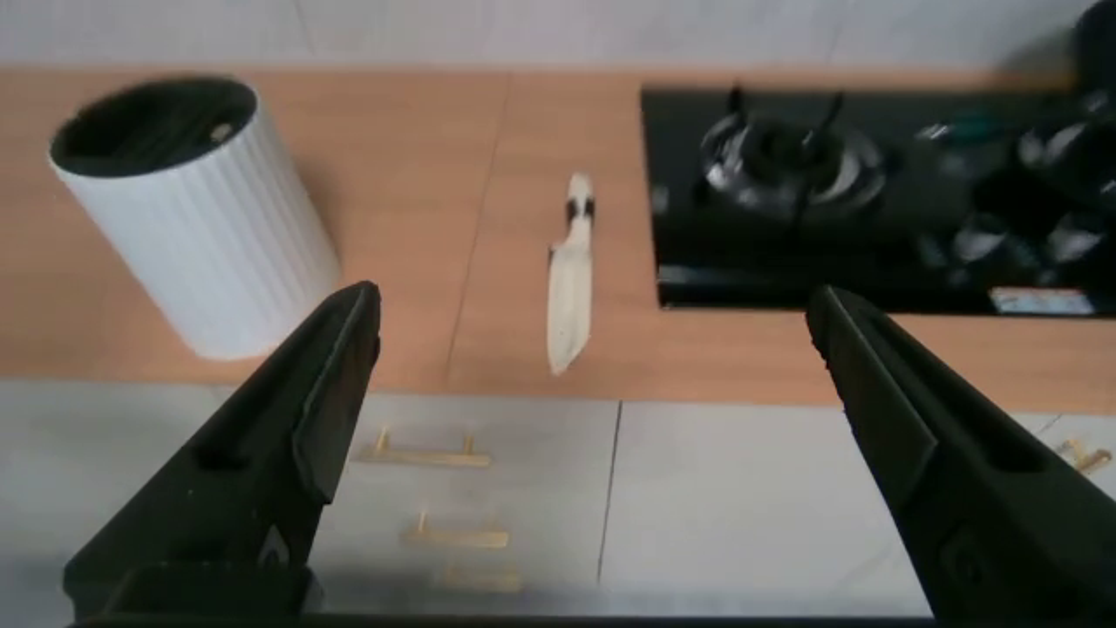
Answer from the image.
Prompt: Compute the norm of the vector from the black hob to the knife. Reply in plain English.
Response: Roughly 0.376 m.

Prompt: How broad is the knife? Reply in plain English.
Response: Close to 0.043 m.

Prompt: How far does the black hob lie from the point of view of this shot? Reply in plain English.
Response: Its depth is about 0.649 m.

